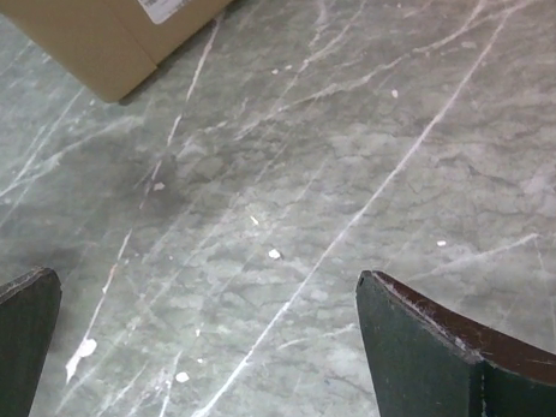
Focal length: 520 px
Q: What's the depth to point x=126, y=102? A rough figure will do. Reply in plain English.
A: Close to 44 centimeters.
Q: Which is at a greater distance from the camera, point x=64, y=409 or point x=271, y=13? Reply in plain English.
A: Point x=271, y=13, by depth.
Q: How far away from the viewer does point x=418, y=358 sit? A rough figure will do. Reply in plain English.
A: Somewhere near 11 centimeters.
